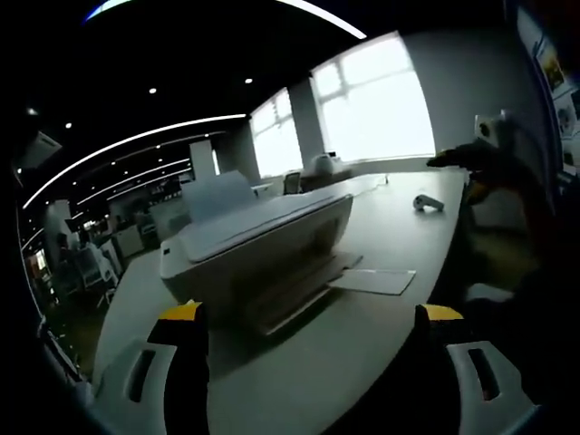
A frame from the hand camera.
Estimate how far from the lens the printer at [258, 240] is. 27.5 cm.
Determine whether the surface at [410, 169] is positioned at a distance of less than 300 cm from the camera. yes
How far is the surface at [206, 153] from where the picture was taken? The camera is 477.0 cm from the surface at [206, 153].
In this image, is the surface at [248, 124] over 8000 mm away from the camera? no
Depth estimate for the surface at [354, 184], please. About 152.0 cm.
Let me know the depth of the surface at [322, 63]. Its depth is about 231.9 cm.
